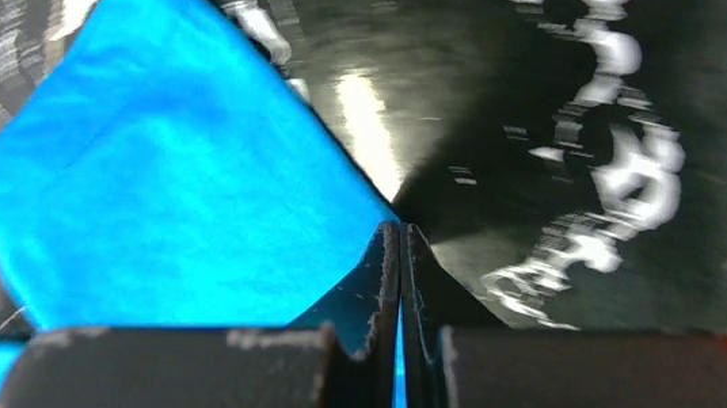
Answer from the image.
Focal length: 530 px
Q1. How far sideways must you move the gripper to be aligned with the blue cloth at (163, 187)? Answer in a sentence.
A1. My estimate is 0.070 m to the left.

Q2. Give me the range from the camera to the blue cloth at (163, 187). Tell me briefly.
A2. 0.157 m, roughly.

